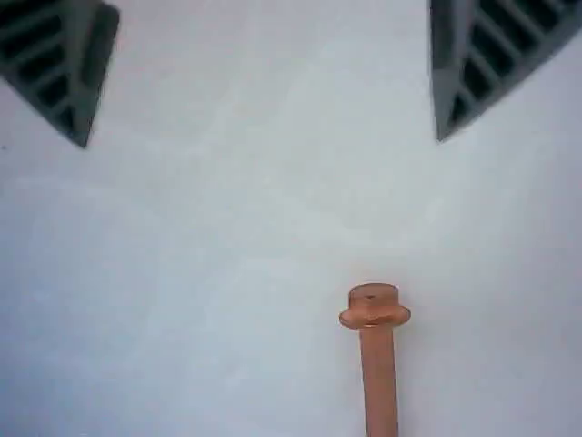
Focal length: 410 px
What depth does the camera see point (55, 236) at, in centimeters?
29.6 centimeters
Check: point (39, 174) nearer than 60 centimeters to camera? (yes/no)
yes
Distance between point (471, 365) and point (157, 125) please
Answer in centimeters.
27.9 centimeters
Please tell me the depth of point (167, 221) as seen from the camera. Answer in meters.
0.297 meters
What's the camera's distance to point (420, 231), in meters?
0.291 meters
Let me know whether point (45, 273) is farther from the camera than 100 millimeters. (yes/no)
yes
